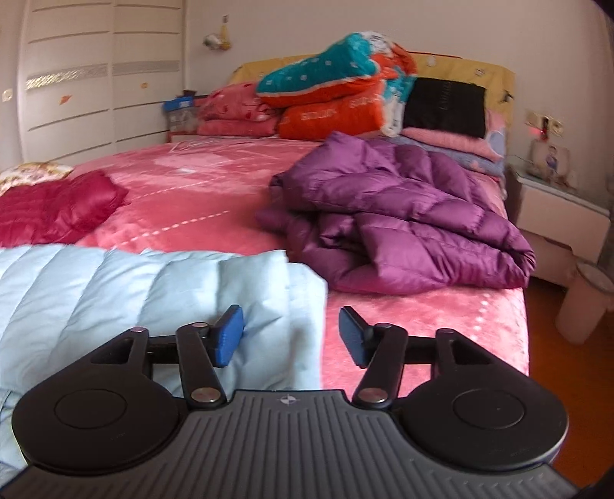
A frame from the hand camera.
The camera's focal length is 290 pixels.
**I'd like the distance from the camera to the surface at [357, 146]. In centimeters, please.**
Approximately 36.3 centimeters

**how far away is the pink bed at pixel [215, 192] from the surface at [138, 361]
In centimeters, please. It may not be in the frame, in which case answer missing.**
Approximately 51.2 centimeters

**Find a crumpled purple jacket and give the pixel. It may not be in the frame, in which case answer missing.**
[403, 215]

